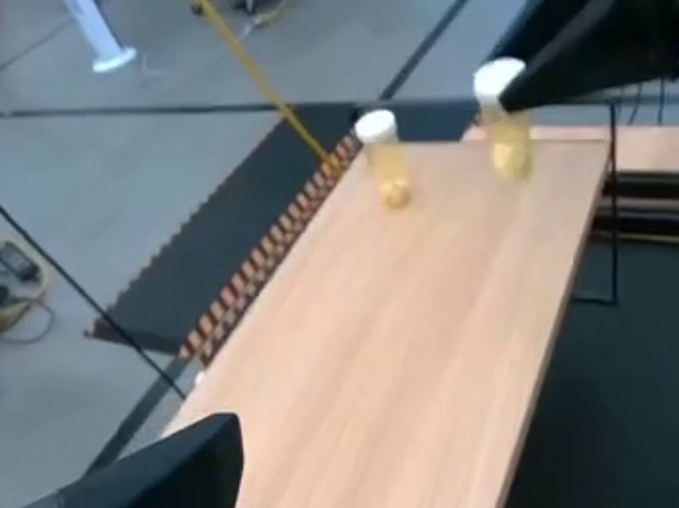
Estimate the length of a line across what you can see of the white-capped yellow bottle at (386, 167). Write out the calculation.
Physical size: about 6.5 cm
Edges: (372, 113), (397, 206)
Size in the image = sqrt((397 - 372)^2 + (206 - 113)^2) = 96 px
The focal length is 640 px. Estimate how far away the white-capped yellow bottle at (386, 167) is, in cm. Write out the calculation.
Depth = focal length * physical size / size in the image = 640 * 6.5 / 96 = 43.3 cm
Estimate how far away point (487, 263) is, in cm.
38.6
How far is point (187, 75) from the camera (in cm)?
361.6
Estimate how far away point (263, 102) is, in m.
3.110
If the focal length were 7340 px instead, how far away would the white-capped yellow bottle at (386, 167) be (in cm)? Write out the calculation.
Depth = focal length * physical size / size in the image = 7340 * 6.5 / 96 = 497.0 cm
